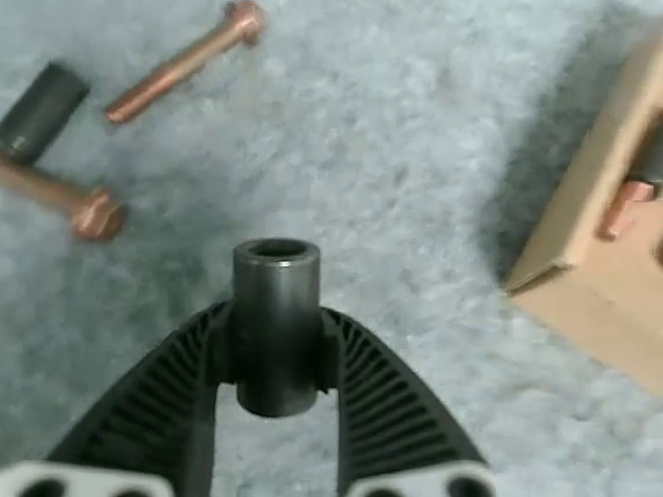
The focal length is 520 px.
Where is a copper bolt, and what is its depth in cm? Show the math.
Pixel: (243, 24)
Edges: (127, 121), (259, 8)
Size in the image = sqrt((259 - 127)^2 + (121 - 8)^2) = 174 px
Actual size ≈ 7.2 cm
Depth = focal length * actual size / size in the image = 520 * 7.2 / 174 = 21.5 cm
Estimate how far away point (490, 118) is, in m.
0.225
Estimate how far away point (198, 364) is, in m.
0.100
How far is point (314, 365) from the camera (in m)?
0.122
